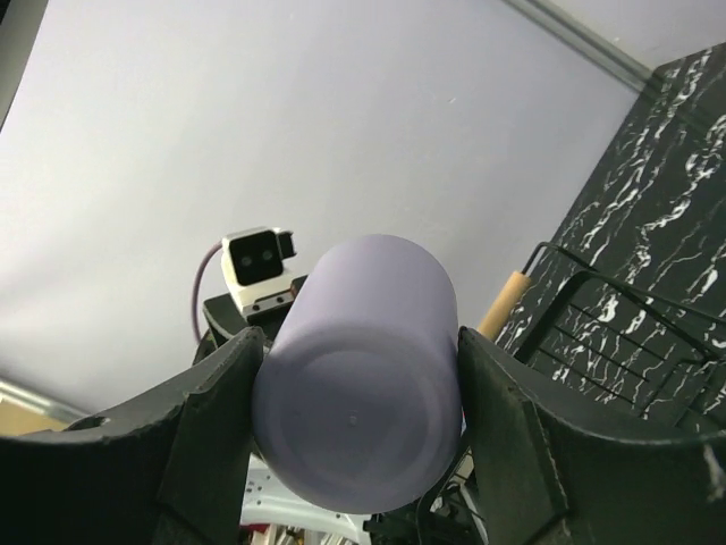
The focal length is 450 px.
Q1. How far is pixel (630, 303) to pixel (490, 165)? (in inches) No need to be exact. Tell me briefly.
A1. Estimated: 14 inches.

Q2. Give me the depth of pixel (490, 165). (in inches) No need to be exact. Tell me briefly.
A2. That's 31 inches.

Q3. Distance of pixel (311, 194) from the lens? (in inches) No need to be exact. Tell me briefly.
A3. Approximately 31 inches.

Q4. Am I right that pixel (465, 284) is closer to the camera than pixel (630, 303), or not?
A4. no

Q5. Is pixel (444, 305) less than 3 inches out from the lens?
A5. no

